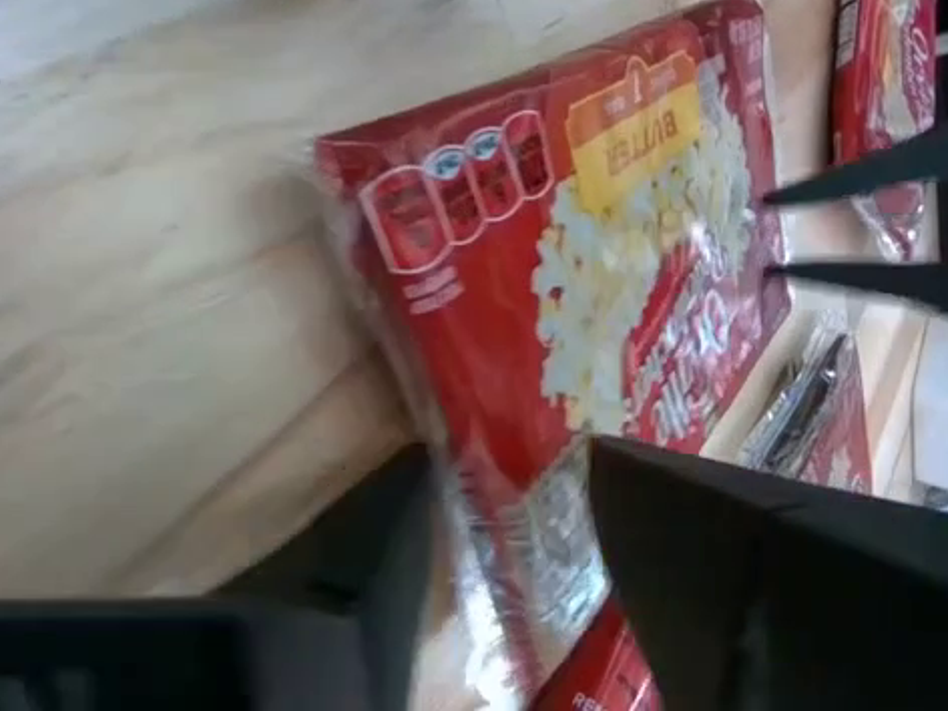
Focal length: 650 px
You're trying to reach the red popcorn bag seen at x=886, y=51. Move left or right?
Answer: right
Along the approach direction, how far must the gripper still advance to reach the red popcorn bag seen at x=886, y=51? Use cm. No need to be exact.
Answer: 21
